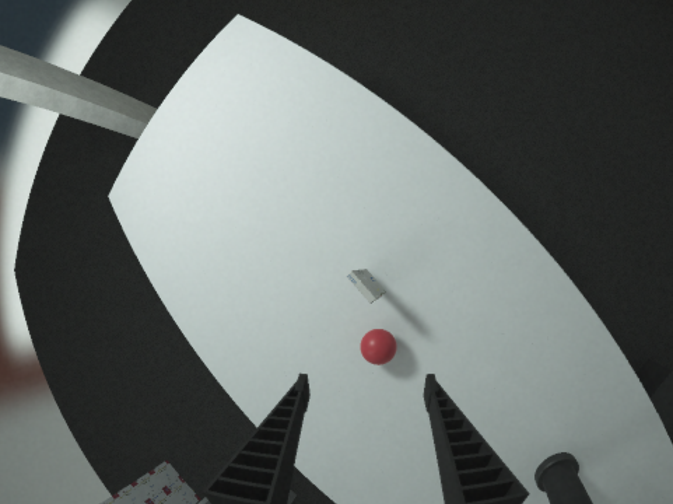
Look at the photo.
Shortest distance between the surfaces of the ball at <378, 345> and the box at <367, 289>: 0.047 m
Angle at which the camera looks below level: 71 deg
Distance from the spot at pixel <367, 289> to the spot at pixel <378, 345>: 0.092 m
